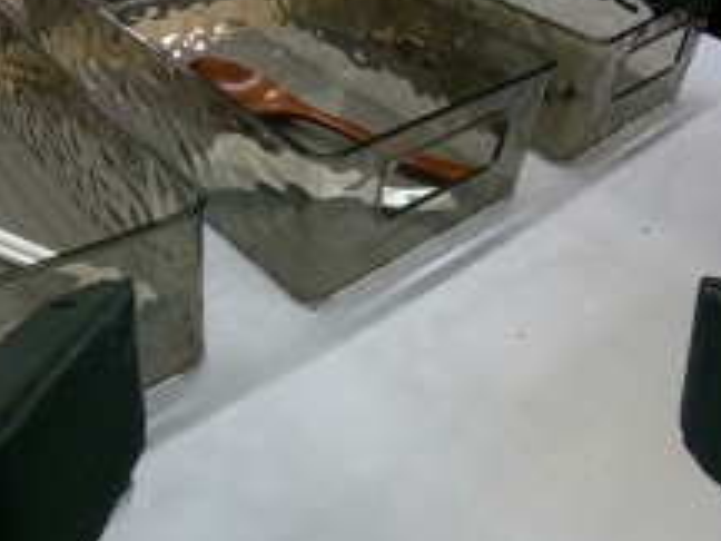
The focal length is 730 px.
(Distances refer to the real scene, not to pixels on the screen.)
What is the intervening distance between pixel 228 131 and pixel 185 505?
146 mm

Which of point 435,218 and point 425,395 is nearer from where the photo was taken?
point 425,395

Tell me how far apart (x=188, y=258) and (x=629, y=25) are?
0.391 meters

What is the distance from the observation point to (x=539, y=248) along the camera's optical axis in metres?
0.359

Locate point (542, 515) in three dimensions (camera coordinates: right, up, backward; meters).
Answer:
(0.063, -0.084, -0.249)

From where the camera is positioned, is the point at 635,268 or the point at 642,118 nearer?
the point at 635,268

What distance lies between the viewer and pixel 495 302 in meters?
0.327

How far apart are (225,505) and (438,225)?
171mm

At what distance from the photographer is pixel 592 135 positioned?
41.7 cm

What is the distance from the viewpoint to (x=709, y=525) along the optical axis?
252mm

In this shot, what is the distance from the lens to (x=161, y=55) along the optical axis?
311 mm

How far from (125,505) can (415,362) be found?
12.2cm

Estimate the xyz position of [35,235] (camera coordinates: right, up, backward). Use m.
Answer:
(-0.146, 0.016, -0.324)

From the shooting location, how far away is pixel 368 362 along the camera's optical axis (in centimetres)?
29.2

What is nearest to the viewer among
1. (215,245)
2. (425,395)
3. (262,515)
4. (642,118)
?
(262,515)

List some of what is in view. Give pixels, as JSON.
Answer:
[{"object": "clear bins", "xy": [318, 85]}]

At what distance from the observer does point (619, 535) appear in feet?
0.808

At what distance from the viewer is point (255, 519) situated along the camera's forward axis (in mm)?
236
